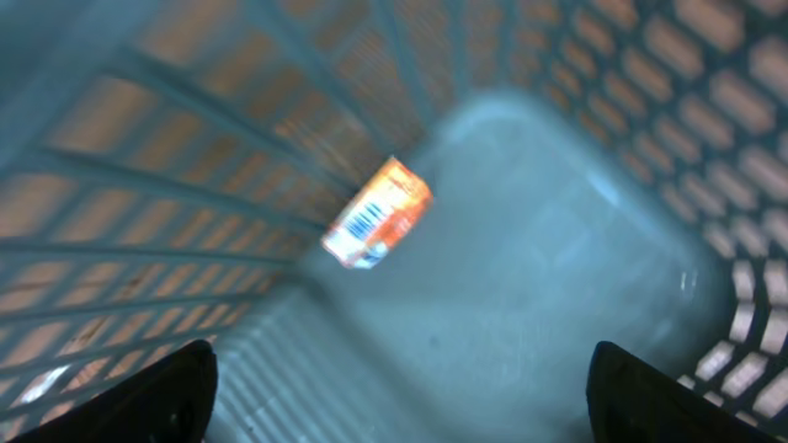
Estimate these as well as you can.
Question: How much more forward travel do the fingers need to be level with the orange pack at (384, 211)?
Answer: 16.4 centimetres

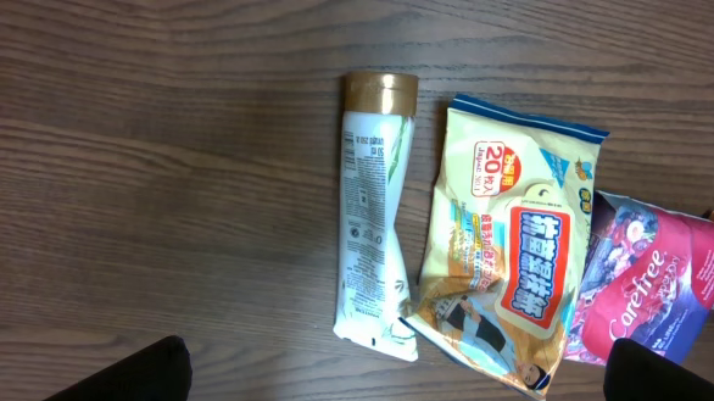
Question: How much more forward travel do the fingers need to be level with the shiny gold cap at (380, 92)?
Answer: 18.4 centimetres

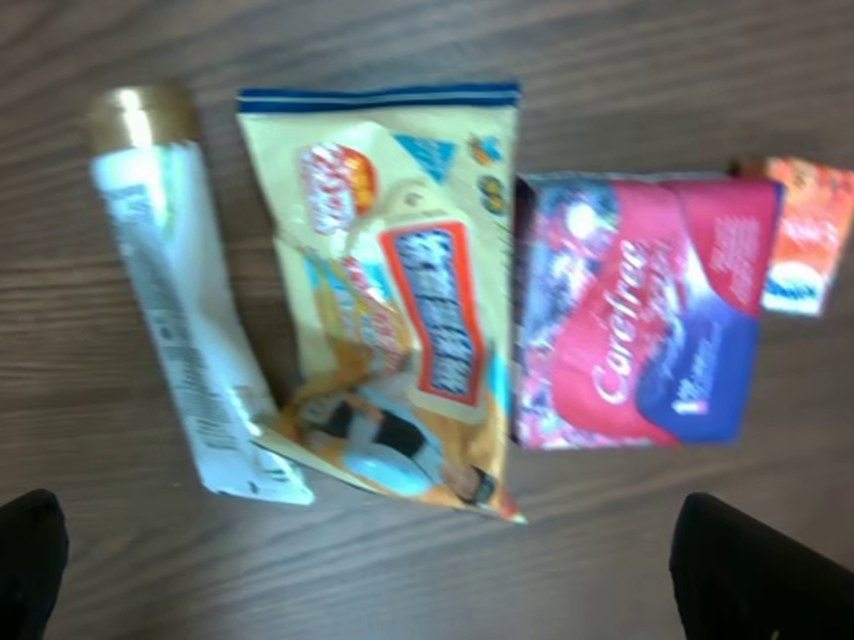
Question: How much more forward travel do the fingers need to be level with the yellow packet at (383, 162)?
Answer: 19.1 centimetres

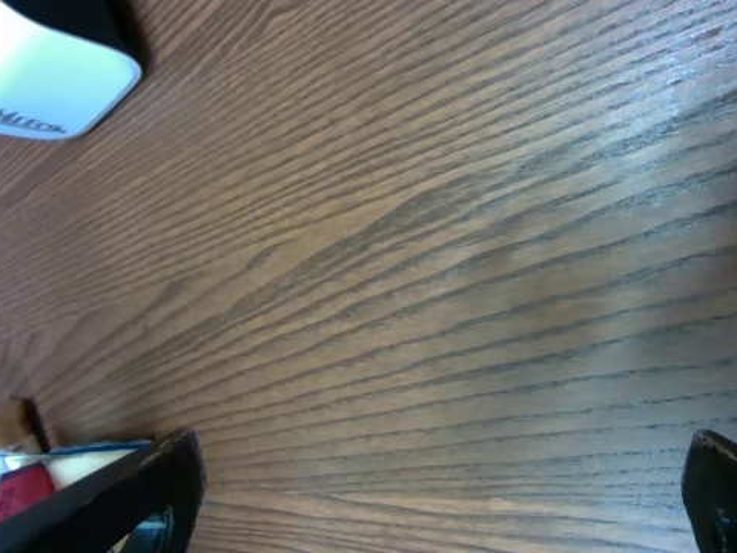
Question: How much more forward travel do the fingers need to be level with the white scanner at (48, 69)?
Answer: 15.1 centimetres

